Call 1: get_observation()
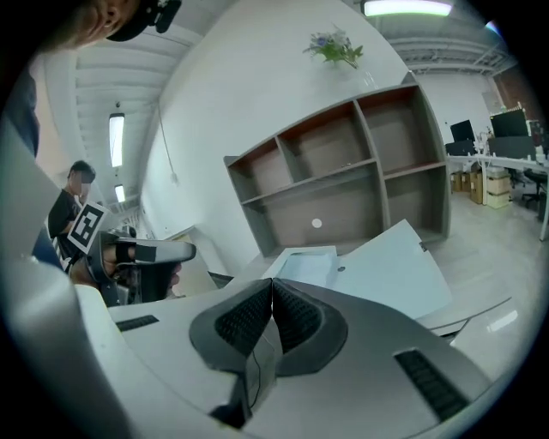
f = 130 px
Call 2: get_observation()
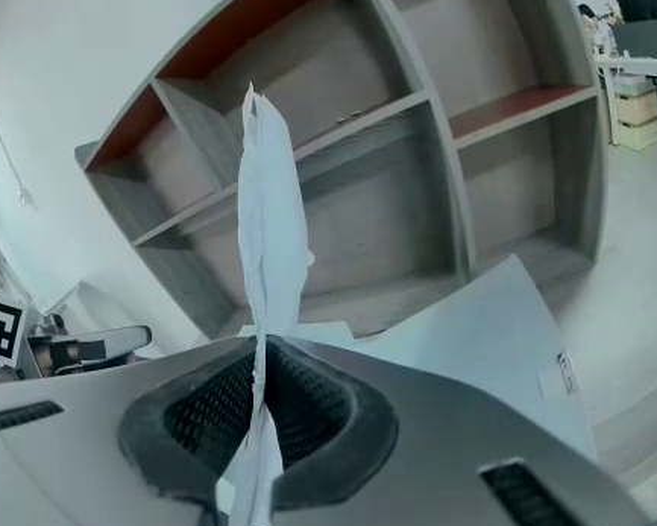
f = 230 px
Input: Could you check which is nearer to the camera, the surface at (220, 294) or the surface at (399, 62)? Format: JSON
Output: {"value": "surface at (399, 62)"}
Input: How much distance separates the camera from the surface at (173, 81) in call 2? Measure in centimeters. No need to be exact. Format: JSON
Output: {"value_cm": 23}
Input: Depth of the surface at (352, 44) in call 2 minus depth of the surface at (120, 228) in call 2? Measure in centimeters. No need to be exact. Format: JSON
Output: {"value_cm": -10}
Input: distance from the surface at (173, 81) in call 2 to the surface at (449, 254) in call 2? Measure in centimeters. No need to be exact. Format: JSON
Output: {"value_cm": 59}
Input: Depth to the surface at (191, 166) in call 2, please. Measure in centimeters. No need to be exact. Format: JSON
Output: {"value_cm": 41}
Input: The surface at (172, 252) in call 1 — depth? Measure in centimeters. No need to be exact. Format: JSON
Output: {"value_cm": 14}
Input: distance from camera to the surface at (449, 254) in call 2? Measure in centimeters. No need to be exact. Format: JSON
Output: {"value_cm": 46}
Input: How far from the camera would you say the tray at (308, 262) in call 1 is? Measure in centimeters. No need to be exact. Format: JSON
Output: {"value_cm": 52}
